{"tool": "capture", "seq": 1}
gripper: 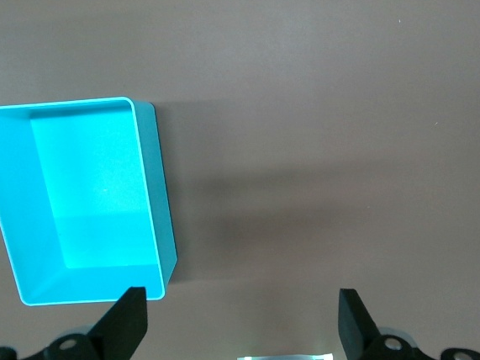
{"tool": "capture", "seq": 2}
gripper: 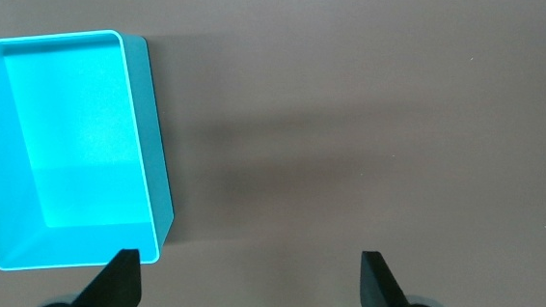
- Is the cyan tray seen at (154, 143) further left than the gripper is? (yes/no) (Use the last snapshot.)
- Yes.
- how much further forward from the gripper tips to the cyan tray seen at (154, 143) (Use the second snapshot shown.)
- 0.379 m.
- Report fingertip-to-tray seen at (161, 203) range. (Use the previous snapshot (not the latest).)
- 0.417 m.
